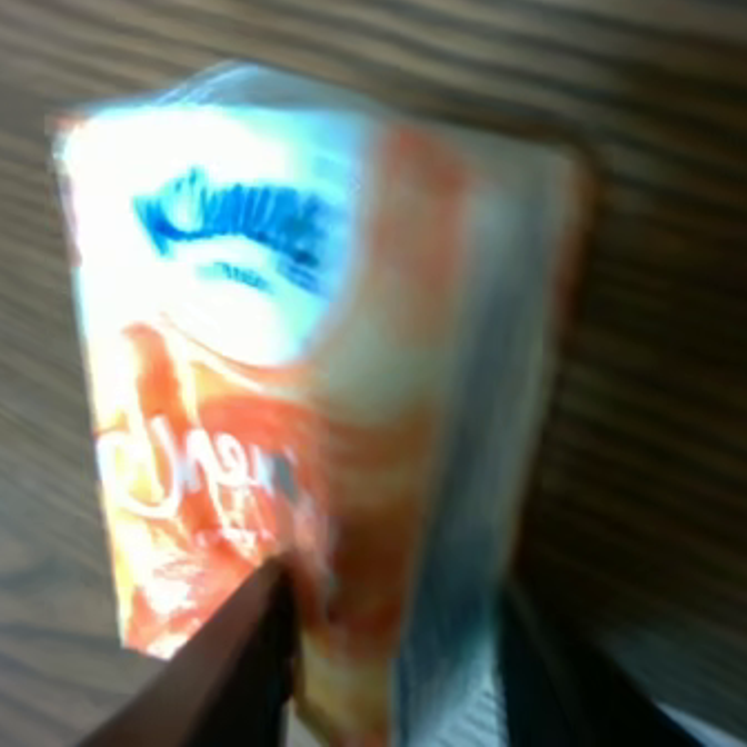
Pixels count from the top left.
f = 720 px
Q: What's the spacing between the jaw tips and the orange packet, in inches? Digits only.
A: 1.6
